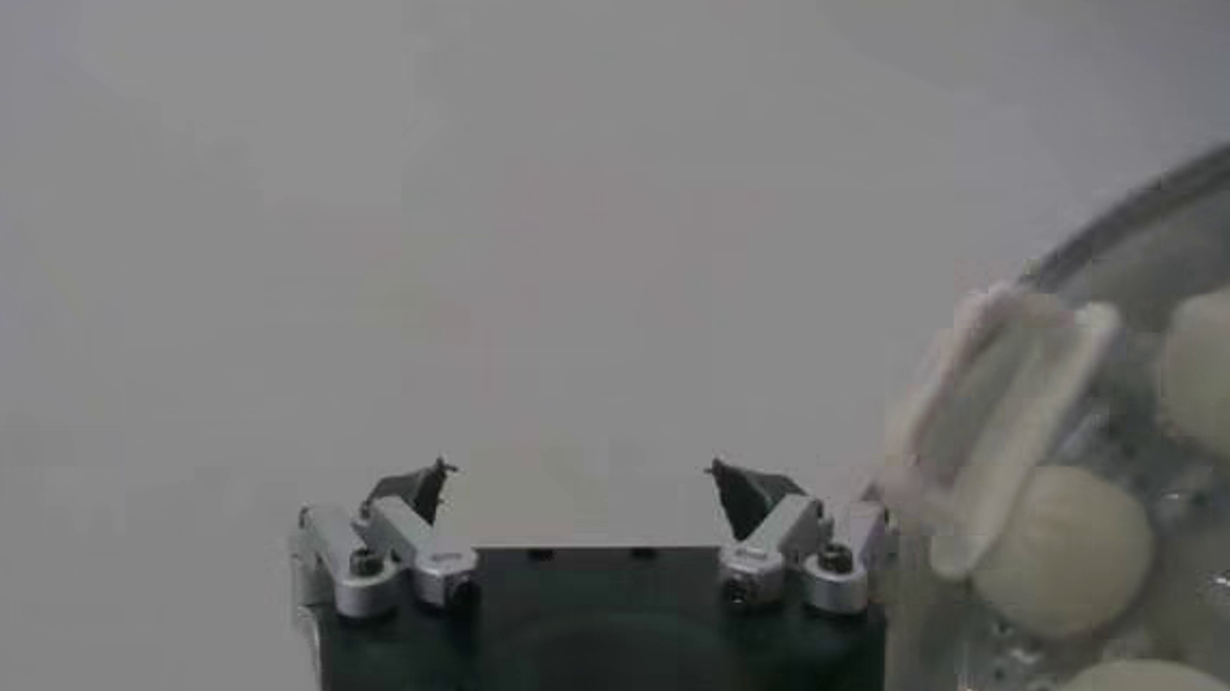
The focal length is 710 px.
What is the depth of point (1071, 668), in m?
0.296
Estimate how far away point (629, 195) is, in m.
0.565
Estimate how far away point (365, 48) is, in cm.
57.5
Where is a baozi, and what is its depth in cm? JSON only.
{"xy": [1058, 549], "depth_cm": 29.4}
